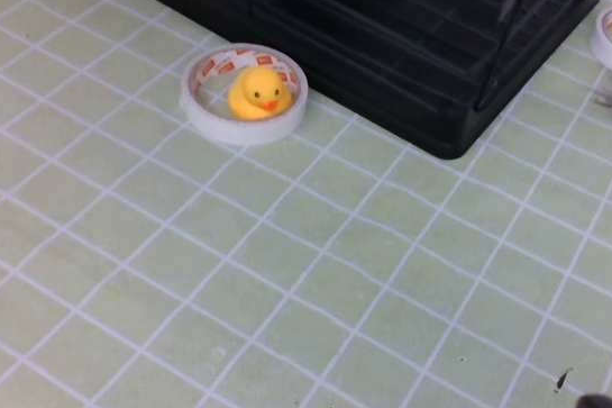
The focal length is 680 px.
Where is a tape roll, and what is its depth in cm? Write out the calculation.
Position in the image: (235, 56)
Edges: (181, 86), (306, 102)
Span in pixels = sqrt((306 - 181)**2 + (102 - 86)**2) = 126 px
Real span ~ 9.1 cm
Distance from the camera = focal length * real span / span in pixels = 680 * 9.1 / 126 = 49.1 cm
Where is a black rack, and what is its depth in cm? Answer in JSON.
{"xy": [427, 56], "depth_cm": 51.7}
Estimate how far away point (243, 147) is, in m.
0.500
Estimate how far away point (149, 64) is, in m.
0.535
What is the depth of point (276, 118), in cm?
49.7
